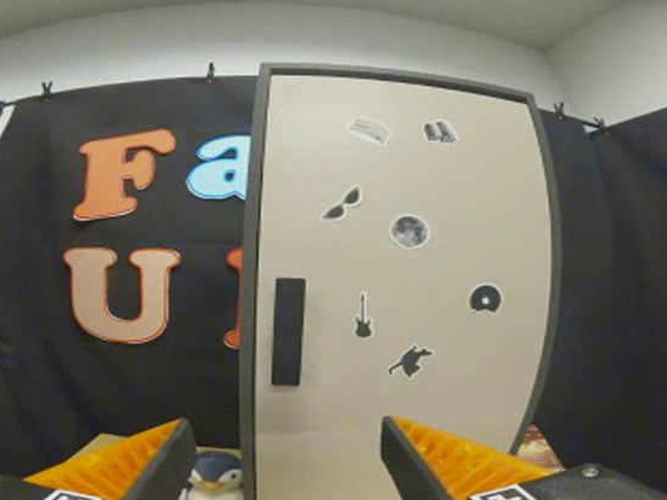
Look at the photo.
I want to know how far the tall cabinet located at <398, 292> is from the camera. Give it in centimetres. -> Roughly 44.2 cm.
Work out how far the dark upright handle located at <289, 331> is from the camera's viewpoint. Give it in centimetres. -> Its depth is about 41.3 cm.
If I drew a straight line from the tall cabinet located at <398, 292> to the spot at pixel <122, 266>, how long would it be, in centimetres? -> The distance is about 81.6 cm.
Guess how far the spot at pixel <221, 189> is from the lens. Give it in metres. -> 1.005 m, roughly.
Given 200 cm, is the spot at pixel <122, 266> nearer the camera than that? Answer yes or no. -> yes
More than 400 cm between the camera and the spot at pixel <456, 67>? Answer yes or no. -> no
